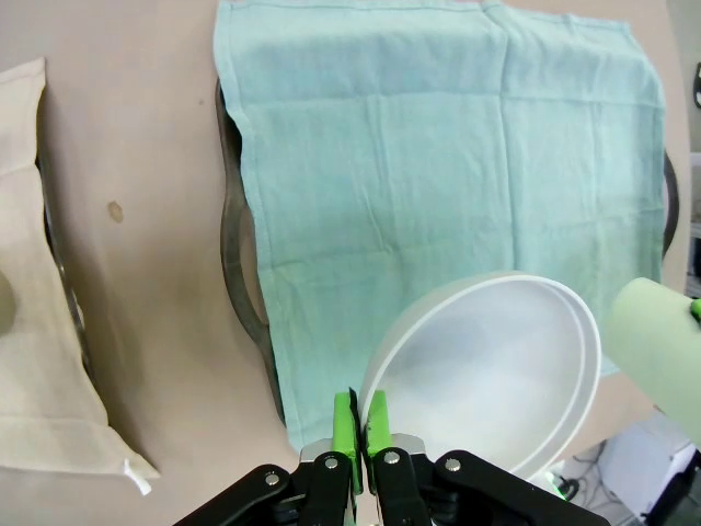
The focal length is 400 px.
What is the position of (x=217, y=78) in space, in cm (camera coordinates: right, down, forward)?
(-9.1, -13.2, 24.1)

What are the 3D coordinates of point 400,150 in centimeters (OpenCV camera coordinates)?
(3.6, -8.4, 26.8)

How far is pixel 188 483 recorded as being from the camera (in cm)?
31.6

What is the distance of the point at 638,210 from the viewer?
31.9 cm

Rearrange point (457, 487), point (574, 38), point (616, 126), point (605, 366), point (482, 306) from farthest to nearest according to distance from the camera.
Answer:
point (605, 366) > point (616, 126) > point (574, 38) > point (482, 306) > point (457, 487)

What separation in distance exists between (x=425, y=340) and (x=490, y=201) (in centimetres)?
17.3

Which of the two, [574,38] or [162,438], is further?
[162,438]

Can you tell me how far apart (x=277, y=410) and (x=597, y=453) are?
215.2cm

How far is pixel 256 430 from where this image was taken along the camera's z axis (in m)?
0.313

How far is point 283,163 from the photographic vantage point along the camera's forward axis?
251 mm

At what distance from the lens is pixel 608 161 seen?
30.1 centimetres

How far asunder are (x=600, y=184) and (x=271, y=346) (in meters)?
0.314

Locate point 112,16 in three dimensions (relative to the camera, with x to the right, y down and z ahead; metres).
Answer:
(-0.174, -0.186, 0.212)

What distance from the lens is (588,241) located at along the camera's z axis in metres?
0.317

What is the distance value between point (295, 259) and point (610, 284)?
0.302 meters

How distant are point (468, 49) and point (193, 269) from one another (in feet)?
0.823

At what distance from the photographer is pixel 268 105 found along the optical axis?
23.5cm

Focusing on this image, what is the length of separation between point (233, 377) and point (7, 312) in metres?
0.201

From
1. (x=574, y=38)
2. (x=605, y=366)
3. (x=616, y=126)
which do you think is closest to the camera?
(x=574, y=38)

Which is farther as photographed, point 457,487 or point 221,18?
point 221,18

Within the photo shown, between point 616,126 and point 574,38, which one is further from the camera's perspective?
point 616,126

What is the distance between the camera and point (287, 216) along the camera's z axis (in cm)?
26.1

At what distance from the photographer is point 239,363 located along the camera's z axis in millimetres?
295
